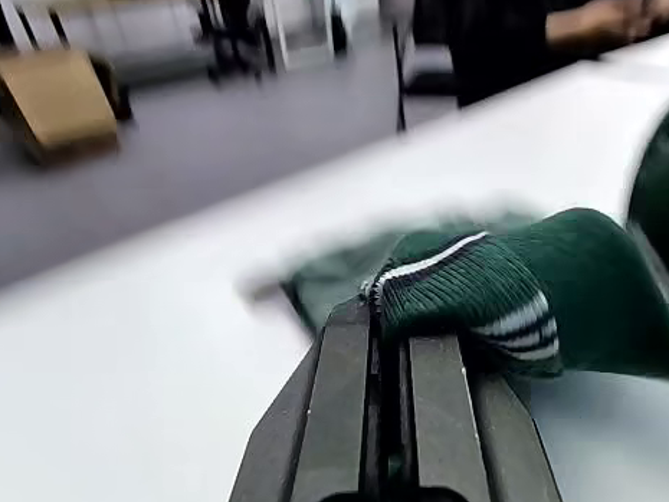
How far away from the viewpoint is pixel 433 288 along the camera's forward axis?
74 mm

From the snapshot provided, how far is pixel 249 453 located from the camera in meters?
0.060

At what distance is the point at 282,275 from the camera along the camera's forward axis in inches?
15.60

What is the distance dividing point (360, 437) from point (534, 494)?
0.075ft

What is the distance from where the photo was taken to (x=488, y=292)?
0.232 ft

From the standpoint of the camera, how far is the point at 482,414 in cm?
5.9

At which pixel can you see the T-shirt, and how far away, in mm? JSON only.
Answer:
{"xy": [520, 292], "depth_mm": 71}

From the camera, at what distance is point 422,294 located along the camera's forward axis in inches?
2.88

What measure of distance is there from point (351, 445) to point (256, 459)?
13mm

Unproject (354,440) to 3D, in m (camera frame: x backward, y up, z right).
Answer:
(-0.057, -0.025, 0.003)

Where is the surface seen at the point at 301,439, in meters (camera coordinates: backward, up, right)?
(-0.059, -0.026, -0.005)

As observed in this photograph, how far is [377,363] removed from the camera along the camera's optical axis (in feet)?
0.228

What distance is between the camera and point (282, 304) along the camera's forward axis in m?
0.367
